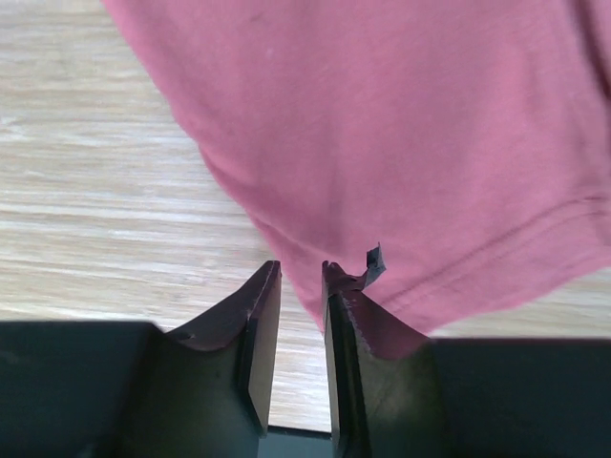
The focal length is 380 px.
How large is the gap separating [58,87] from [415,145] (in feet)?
0.486

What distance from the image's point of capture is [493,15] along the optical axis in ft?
0.408

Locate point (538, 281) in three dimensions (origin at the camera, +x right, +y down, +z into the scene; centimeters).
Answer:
(10.0, 2.3, 16.0)

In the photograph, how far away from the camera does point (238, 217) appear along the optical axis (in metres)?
0.167

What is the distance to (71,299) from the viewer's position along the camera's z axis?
200 mm

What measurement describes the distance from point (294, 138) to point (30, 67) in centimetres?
11.3

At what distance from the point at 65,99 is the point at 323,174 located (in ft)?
0.371

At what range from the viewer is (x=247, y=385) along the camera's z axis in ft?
0.247

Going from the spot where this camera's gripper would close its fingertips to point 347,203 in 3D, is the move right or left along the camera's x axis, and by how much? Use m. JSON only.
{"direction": "right", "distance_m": 0.020}

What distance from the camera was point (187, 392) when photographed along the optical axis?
0.049m

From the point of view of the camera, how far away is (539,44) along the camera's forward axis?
4.96 inches

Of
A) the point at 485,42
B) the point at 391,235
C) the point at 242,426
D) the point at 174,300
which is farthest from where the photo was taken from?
the point at 174,300

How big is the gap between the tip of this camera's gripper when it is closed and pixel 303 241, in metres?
0.022

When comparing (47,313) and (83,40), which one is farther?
(47,313)

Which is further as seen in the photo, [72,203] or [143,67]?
[72,203]

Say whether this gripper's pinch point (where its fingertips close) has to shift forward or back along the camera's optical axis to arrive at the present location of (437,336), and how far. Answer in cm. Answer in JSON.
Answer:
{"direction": "forward", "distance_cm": 2.9}

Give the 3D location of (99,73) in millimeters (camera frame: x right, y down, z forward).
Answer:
(-84, -63, 150)

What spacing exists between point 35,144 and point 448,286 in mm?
196

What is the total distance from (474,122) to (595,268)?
0.082 meters

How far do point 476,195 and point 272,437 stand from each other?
0.586ft

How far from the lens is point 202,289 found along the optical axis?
0.185m

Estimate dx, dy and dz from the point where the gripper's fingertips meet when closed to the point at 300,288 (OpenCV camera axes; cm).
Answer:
(0.0, 1.0, 2.7)

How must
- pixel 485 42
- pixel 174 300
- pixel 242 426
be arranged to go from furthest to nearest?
pixel 174 300 > pixel 485 42 > pixel 242 426

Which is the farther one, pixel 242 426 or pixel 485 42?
pixel 485 42

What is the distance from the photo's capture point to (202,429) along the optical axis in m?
0.057

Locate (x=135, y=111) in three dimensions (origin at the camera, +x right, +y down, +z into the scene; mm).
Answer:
(-71, -49, 154)

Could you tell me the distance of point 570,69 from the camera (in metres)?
0.128
